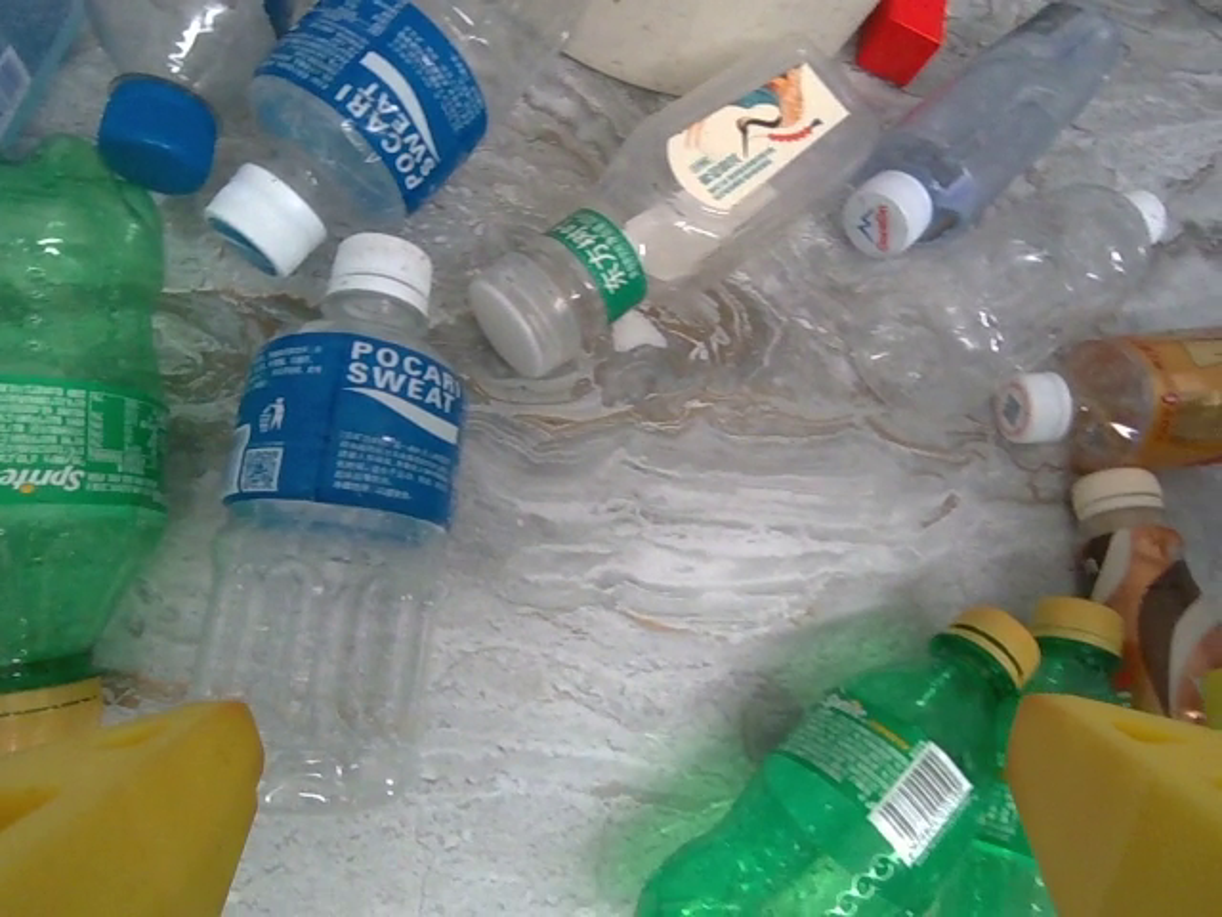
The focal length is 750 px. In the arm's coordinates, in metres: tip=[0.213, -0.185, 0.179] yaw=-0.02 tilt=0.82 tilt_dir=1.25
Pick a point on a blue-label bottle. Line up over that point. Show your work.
Blue-label bottle: at (344, 478)
Going straight down, the gripper lands at: (479, 722)
Gap right in the image ≈ -0.044 m
Gap up in the image ≈ 0.059 m
Image right, in the arm's axes = (cos(yaw), sin(yaw)) = (cos(-0.02), sin(-0.02)) = (1.000, -0.020)
Image up, in the arm's axes = (-sin(yaw), cos(yaw)) = (0.020, 1.000)
Move = gap right × image right + gap up × image up = -0.044 × (1.000, -0.020) + 0.059 × (0.020, 1.000) = (-0.043, 0.060) m
New position = tip + move = (0.213, -0.185) + (-0.043, 0.060) = (0.170, -0.125) m
Length of the move = √((-0.043)² + 0.060²) = 0.074 m
Lined up before moving (within 0.02 m)? 0.074 ≥ 0.02, so no
